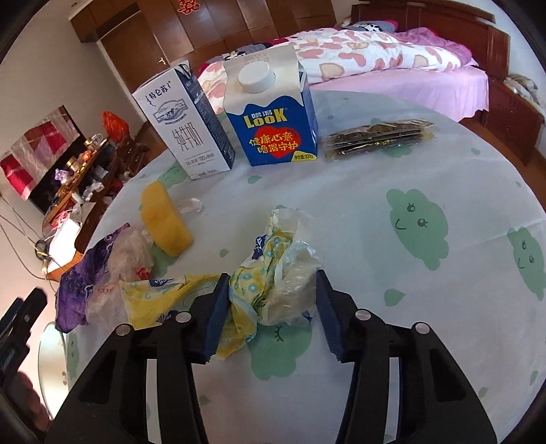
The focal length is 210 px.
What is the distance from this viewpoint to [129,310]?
0.095 metres

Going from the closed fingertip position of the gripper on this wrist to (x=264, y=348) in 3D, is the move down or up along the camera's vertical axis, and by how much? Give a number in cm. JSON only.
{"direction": "down", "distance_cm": 3.8}

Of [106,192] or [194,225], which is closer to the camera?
[194,225]

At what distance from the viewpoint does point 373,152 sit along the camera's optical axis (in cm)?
17.3

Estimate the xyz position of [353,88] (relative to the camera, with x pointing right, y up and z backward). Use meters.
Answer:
(0.319, 0.520, -0.643)

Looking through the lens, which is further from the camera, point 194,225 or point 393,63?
point 393,63

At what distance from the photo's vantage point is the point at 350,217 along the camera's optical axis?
5.72 inches

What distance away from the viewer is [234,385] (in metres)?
0.101

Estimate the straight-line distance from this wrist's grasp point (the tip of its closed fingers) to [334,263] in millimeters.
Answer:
42

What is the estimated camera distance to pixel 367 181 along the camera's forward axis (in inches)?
6.21

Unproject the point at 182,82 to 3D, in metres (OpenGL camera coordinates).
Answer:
(-0.077, 0.124, -0.142)

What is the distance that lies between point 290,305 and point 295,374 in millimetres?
42

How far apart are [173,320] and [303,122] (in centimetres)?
17.2

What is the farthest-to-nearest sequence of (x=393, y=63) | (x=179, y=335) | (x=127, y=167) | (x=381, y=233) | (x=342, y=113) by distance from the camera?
1. (x=127, y=167)
2. (x=393, y=63)
3. (x=342, y=113)
4. (x=381, y=233)
5. (x=179, y=335)

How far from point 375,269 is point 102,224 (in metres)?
0.344

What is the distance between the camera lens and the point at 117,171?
1.330 metres

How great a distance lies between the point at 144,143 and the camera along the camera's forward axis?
2264 millimetres

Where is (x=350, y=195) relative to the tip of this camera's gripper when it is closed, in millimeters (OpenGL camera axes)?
(61, 59, -27)

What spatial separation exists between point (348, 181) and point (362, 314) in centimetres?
11.8

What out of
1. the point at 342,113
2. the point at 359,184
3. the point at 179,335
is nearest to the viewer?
the point at 179,335

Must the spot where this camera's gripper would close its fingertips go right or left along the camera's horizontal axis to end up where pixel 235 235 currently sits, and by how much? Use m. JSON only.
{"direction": "left", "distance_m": 0.029}

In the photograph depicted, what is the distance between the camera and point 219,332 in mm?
84

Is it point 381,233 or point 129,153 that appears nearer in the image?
point 381,233

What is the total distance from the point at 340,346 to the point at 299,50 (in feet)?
3.528

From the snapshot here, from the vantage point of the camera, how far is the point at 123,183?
1371 mm

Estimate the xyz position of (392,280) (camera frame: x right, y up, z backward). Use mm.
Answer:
(75, -35, -111)

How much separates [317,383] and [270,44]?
182.3 cm
